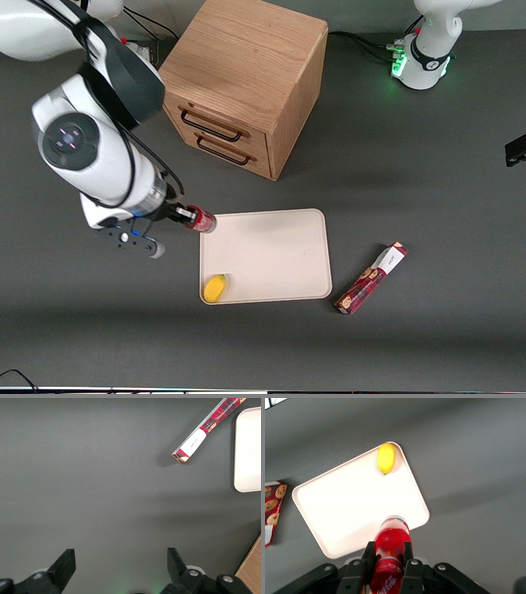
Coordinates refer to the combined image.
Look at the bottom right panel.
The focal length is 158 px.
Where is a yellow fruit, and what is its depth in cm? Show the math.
Position in the image: (386, 458)
Edge pixels: (384, 474), (387, 443)
Span in pixels = sqrt((387 - 384)^2 + (474 - 443)^2) = 31 px
Real span: about 8.3 cm
Distance = focal length * real span / span in pixels = 158 * 8.3 / 31 = 42.3 cm
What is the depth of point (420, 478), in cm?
45.7
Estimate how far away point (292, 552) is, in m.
0.532
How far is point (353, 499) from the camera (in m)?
0.482
